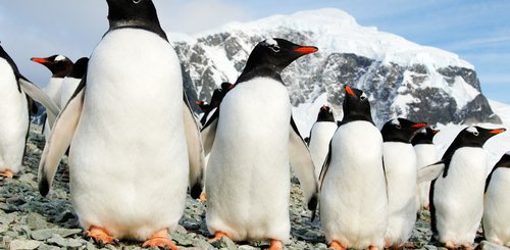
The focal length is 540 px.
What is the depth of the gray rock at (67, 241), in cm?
319.7
